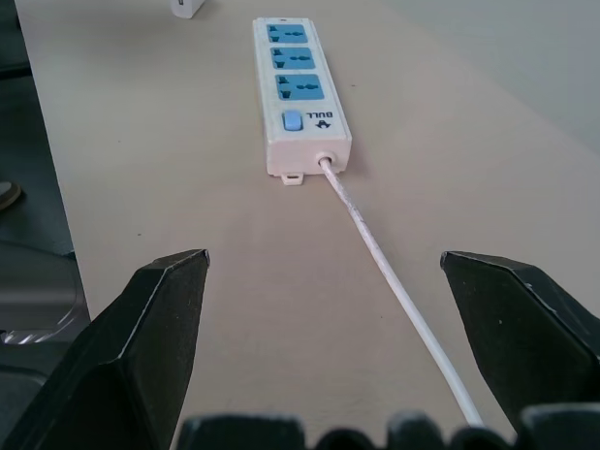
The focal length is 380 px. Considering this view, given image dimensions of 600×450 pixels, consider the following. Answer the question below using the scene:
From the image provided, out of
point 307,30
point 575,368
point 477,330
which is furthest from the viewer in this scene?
point 307,30

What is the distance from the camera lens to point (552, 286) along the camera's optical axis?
0.071m

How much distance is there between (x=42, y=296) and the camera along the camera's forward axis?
0.379 metres

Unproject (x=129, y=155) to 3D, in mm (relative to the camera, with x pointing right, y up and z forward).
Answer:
(-129, 52, 286)

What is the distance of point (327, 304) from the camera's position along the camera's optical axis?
224 mm

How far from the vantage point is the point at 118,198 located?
0.262 metres

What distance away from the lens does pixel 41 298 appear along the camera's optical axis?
37.8cm

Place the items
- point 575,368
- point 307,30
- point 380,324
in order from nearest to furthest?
1. point 575,368
2. point 380,324
3. point 307,30

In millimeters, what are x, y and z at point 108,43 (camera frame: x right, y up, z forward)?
(-192, 182, 376)

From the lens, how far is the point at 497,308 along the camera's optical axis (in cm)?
7.8

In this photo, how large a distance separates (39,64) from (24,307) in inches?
9.18

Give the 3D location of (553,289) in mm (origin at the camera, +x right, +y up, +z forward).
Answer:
(46, -12, 70)

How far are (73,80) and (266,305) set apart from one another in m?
0.277

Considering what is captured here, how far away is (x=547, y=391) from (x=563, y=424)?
19 millimetres

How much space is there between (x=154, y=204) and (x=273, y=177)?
0.282ft

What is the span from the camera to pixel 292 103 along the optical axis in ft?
0.909

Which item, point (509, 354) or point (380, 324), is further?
point (380, 324)

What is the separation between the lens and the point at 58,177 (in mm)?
267

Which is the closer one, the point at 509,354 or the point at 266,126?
the point at 509,354

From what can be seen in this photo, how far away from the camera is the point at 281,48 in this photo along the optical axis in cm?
32.0

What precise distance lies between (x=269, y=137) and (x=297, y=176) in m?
0.038

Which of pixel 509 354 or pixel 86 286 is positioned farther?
pixel 86 286

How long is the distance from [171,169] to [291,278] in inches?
4.95
